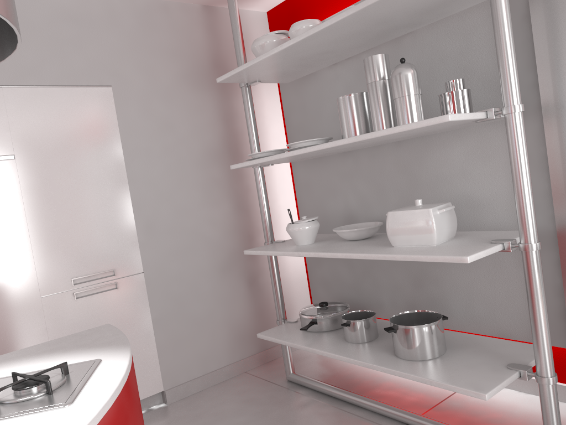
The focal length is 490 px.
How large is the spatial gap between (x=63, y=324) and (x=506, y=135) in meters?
2.51

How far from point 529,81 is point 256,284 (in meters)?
2.25

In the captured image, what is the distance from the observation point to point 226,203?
3479 millimetres

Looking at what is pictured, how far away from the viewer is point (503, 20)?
1761 mm

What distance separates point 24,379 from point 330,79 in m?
2.33

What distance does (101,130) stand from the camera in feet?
9.73

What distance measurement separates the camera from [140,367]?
3045mm

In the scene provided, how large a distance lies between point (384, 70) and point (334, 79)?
0.86 m

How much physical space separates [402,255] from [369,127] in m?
0.64

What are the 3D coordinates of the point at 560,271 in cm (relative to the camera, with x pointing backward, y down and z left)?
(-207, 25, -117)

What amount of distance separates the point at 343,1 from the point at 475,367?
2.33 metres

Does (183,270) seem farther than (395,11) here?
Yes

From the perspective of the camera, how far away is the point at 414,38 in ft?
8.02

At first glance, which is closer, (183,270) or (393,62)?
(393,62)

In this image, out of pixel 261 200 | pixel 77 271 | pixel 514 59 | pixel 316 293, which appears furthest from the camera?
pixel 316 293

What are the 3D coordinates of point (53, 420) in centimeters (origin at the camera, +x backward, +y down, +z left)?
(-99, 42, 46)

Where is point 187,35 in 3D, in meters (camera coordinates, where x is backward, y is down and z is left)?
(-3.35, -1.21, 0.65)

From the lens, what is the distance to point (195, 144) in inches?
132

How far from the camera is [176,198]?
3.25 meters

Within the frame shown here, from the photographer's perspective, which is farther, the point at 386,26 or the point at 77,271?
the point at 77,271

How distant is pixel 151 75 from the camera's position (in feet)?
10.4

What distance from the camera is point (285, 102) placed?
3.30 meters

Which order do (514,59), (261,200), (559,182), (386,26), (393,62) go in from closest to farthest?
(514,59) → (559,182) → (386,26) → (393,62) → (261,200)
